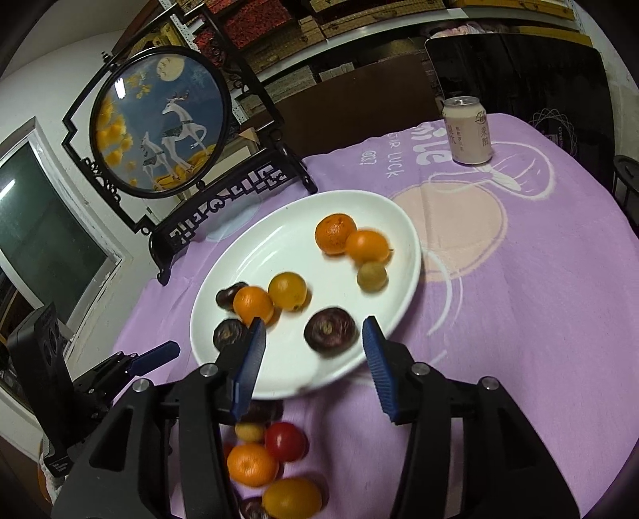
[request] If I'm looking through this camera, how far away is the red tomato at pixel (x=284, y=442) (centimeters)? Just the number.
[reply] 13.1
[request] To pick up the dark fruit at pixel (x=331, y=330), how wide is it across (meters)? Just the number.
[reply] 0.039
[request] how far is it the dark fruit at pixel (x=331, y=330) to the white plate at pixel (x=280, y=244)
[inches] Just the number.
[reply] 6.9
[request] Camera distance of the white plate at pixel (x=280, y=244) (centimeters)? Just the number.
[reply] 32.6
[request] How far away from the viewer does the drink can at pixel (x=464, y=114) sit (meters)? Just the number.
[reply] 0.227
